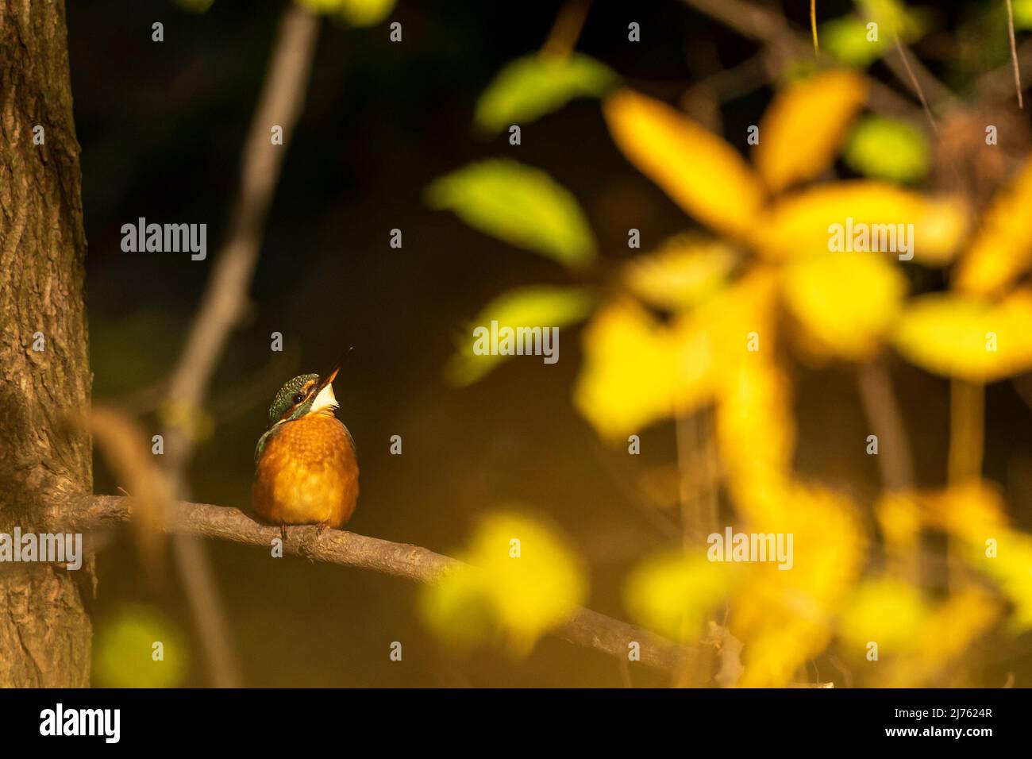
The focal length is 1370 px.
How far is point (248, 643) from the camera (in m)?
0.831
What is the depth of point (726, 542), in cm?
74.1
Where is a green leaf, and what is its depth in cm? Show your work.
Position in the image: (517, 209)
Edge pixels: (440, 178), (594, 242)
Apparent size = √((594 − 440)² + (242 − 178)²) = 167 px
Physical size ≈ 7.2 cm
Depth = focal length × physical size ÷ apparent size = 1370 × 7.2 ÷ 167 = 59.1 cm
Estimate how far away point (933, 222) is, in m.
0.758
